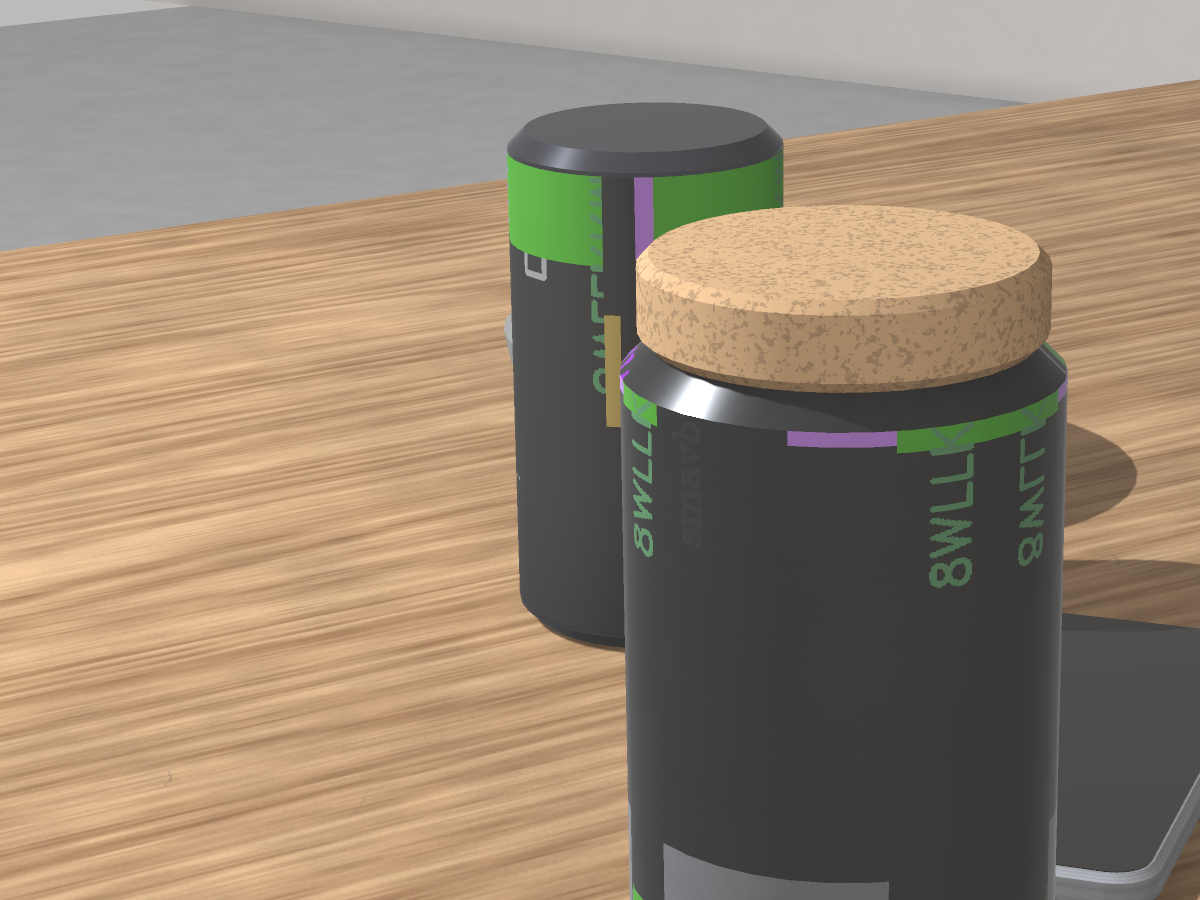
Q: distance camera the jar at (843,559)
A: 50.0 cm
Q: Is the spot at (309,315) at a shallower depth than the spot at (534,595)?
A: no
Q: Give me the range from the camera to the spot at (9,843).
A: 66.8 cm
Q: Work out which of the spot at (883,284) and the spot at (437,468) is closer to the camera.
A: the spot at (883,284)
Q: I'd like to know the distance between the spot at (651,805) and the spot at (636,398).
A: 7.1 cm
